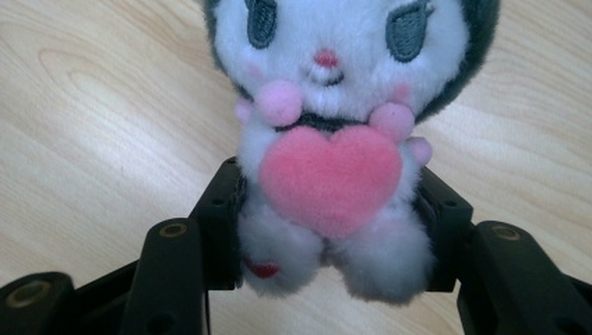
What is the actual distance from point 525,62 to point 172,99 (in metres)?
0.217

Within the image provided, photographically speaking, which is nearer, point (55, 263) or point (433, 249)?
point (433, 249)

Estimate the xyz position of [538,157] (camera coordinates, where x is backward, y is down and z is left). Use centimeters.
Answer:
(-18.7, -0.6, -15.0)

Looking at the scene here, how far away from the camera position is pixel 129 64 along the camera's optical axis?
0.183 m

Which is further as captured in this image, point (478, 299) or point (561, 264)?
point (561, 264)

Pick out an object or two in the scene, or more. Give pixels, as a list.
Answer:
- pink heart (328,140)

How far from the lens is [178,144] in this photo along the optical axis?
0.609 feet

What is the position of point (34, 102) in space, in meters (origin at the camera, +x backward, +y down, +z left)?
(-0.184, -0.039, 0.159)

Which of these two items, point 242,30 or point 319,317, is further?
point 319,317

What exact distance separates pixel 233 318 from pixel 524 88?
9.08 inches

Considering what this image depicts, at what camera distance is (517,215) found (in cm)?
18.8

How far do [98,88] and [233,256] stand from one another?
0.168 metres

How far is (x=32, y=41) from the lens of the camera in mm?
182

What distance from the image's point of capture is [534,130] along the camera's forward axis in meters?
0.186

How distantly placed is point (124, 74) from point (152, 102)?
2.4cm

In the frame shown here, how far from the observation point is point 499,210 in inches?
7.40

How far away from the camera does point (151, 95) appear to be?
18.4 cm

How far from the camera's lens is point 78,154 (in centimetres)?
18.5
